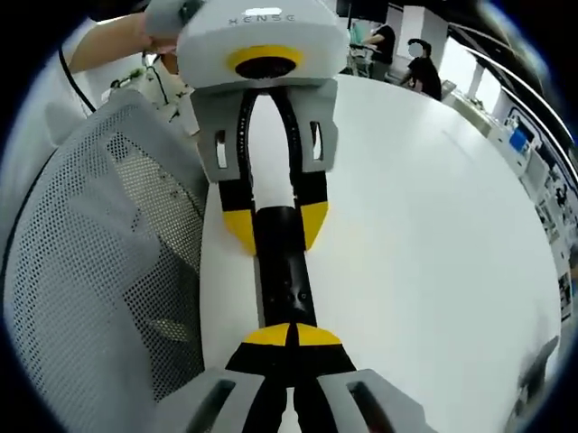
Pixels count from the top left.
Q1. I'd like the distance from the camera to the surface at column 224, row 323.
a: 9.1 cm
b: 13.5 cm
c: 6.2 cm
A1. b

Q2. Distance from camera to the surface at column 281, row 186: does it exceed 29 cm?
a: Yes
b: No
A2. b

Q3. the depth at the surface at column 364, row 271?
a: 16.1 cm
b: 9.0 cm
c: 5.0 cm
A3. a

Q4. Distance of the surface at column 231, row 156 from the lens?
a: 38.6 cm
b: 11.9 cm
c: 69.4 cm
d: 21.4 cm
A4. b

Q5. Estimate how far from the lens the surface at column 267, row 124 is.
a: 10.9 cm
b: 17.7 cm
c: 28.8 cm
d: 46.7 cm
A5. c

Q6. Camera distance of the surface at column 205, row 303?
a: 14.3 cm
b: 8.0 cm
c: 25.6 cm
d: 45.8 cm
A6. a

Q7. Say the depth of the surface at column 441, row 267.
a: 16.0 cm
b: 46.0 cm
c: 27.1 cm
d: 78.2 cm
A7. a

